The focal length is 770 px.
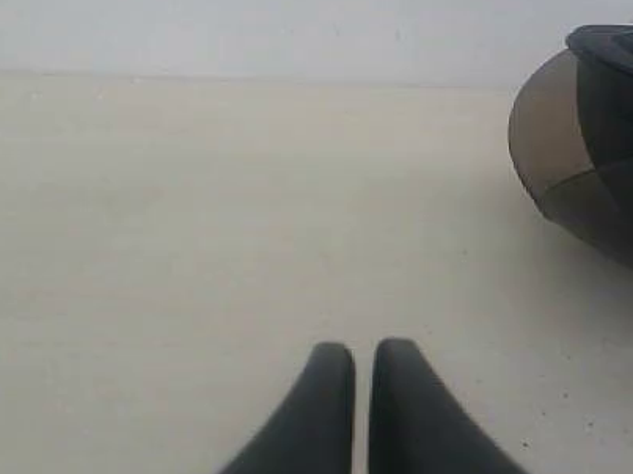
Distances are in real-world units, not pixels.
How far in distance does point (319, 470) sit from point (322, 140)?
0.554 meters

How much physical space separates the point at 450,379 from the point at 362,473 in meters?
0.298

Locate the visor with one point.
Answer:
[553,153]

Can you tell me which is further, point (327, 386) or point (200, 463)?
point (200, 463)

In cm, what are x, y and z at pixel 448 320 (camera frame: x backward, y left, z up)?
(-44.2, -7.6, -4.8)

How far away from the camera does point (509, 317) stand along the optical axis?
0.446 m

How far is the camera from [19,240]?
19.61 inches

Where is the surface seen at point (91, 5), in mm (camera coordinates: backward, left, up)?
(-675, 191, 198)

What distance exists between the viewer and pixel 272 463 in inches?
3.14

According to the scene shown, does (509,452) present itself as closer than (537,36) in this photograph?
Yes

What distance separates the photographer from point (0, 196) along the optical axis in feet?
1.767

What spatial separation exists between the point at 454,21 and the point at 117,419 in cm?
47.4

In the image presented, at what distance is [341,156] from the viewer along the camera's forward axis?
1.983ft

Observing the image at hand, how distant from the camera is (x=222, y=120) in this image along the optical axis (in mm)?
649

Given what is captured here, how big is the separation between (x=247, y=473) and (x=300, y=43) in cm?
65.0

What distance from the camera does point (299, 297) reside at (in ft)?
1.496

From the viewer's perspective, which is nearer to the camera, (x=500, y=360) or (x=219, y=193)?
(x=500, y=360)

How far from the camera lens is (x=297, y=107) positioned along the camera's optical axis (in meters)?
0.675
